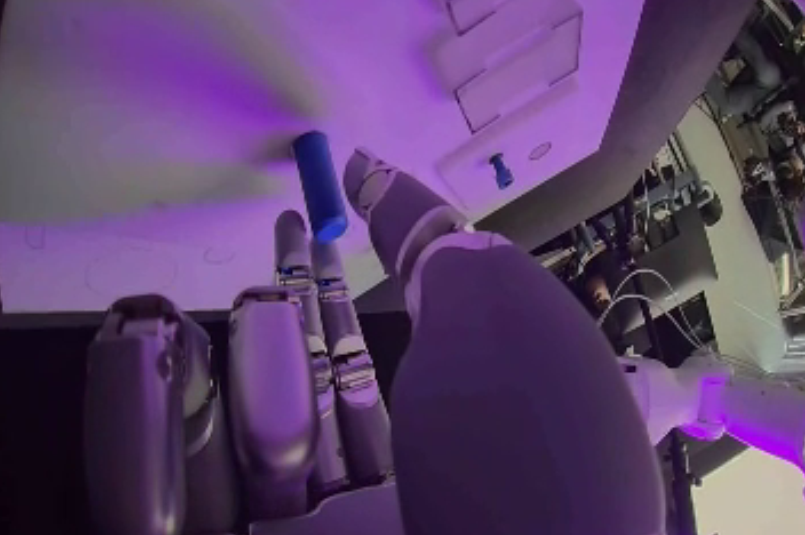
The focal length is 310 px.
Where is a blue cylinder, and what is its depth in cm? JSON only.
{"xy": [321, 184], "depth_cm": 12.2}
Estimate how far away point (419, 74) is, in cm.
13.1
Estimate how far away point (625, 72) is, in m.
0.175
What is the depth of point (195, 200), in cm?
13.5
